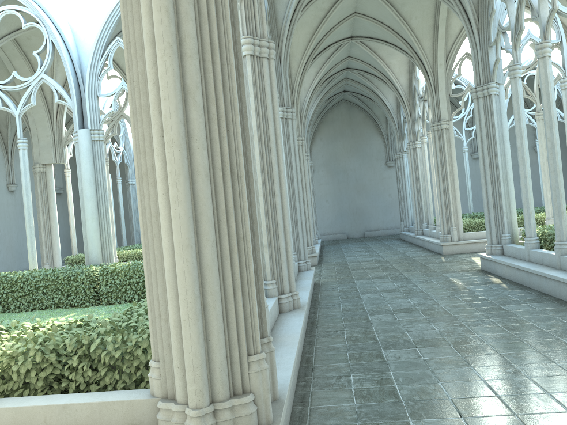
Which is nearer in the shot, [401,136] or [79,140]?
[79,140]

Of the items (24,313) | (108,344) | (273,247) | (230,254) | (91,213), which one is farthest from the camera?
(91,213)

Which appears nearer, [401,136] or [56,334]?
[56,334]

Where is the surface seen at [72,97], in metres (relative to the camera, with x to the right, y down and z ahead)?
(-4.96, -2.72, 11.98)

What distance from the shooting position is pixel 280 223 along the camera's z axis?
695 cm

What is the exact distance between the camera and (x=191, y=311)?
2.95 metres

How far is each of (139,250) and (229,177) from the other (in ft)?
48.5

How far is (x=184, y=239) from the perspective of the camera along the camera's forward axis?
2957 mm

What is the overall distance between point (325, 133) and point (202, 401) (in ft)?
87.2

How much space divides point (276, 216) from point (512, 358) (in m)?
3.30

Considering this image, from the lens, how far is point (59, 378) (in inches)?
148

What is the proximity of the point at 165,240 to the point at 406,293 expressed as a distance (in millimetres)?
7127

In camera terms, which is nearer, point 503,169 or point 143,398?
point 143,398

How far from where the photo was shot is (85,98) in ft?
39.8

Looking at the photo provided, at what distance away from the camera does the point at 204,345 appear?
9.89 feet

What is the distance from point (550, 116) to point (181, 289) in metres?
7.55

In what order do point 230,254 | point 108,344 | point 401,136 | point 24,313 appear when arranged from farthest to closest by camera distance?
point 401,136 → point 24,313 → point 108,344 → point 230,254

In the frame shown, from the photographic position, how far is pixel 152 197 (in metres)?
3.17

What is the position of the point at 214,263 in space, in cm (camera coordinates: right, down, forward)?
(-42, 31, 306)

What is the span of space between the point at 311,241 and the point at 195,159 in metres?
13.3

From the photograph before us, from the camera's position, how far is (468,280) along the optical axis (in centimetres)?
1033

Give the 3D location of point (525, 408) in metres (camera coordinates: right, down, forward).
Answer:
(1.86, 1.51, 3.94)

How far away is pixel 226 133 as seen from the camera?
316 centimetres
